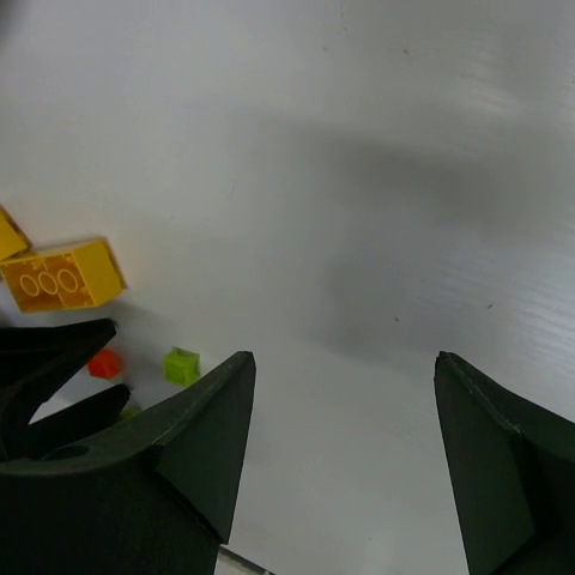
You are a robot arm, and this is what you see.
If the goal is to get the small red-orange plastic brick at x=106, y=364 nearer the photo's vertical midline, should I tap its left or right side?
left
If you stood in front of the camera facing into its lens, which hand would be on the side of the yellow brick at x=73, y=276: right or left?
right
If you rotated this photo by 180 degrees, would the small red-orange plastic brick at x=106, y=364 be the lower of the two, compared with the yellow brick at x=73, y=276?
no
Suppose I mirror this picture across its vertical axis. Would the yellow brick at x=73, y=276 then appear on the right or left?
right
